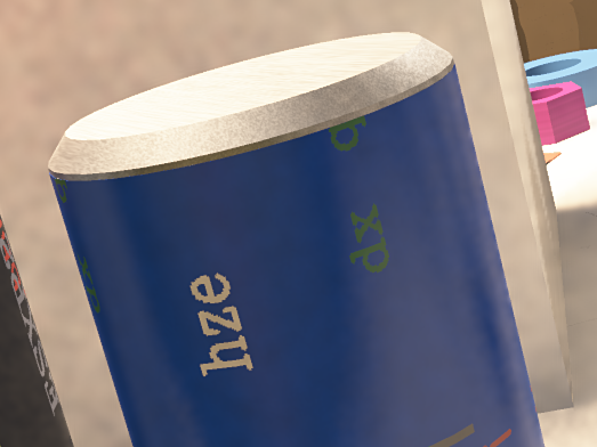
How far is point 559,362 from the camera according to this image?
1.256ft

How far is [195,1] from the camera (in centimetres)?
37.1

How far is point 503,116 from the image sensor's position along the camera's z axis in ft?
1.21

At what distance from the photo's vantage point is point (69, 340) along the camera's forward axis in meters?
0.40

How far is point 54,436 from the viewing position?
0.30 meters

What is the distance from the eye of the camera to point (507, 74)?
41.3 centimetres

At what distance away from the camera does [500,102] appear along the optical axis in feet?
1.20

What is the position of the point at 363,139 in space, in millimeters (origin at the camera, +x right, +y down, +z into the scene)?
(9, -12, 204)

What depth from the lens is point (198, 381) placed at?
0.21 meters

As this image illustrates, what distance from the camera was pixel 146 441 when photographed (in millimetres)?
226
